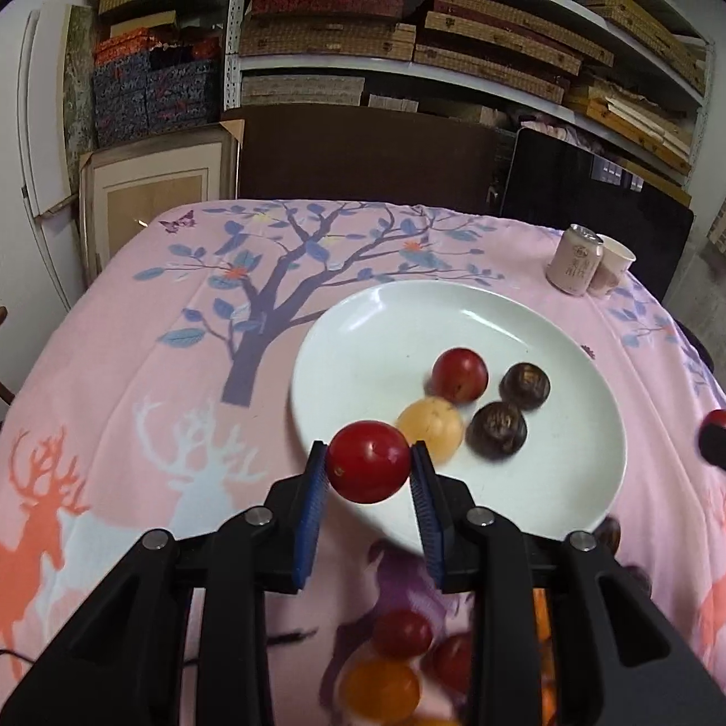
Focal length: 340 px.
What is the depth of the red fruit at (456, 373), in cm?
24.5
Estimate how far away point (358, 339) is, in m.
0.277
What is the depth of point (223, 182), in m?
0.892
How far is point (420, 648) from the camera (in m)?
0.126
